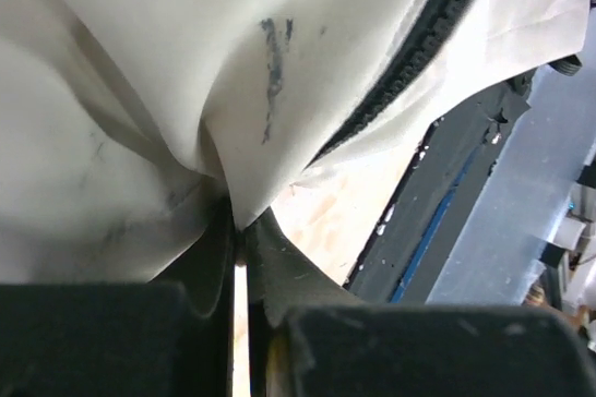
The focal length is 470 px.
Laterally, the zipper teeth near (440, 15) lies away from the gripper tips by 5.8 centimeters to the right.
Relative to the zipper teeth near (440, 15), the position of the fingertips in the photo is lower.
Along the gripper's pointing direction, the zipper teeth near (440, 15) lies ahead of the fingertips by 3.7 centimeters.
